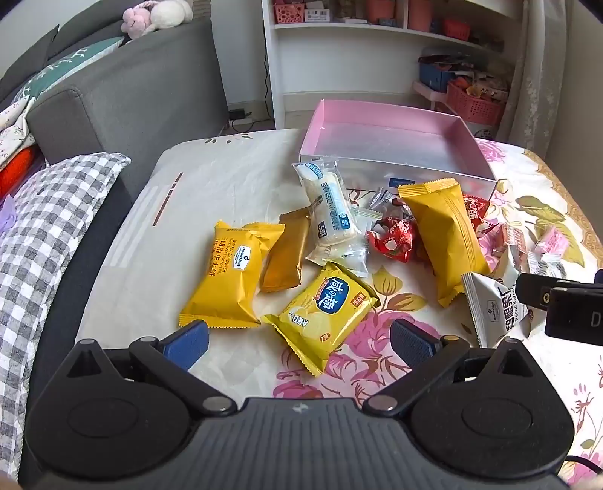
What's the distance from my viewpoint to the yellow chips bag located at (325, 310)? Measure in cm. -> 22 centimeters.
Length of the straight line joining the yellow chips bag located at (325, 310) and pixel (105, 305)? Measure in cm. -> 24 centimeters.
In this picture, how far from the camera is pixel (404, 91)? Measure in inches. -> 43 inches.
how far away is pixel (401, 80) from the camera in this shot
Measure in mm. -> 1060 millimeters.
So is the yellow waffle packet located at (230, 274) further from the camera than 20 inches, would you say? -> No.
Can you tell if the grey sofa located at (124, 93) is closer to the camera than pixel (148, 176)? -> Yes.
